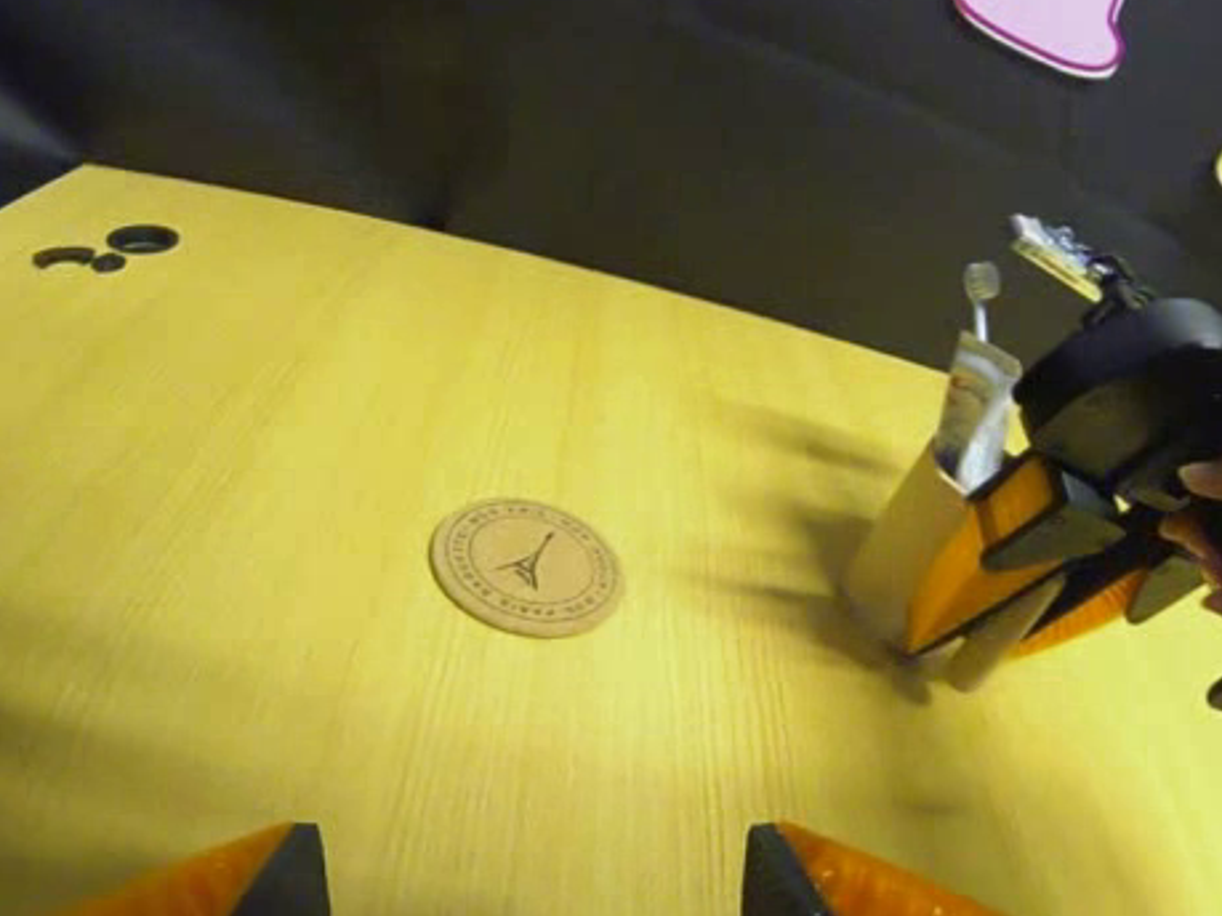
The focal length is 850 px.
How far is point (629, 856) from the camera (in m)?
0.270
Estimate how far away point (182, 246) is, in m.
0.545
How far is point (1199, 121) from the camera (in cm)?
47.6
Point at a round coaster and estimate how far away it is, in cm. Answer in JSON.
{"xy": [523, 568], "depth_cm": 37.7}
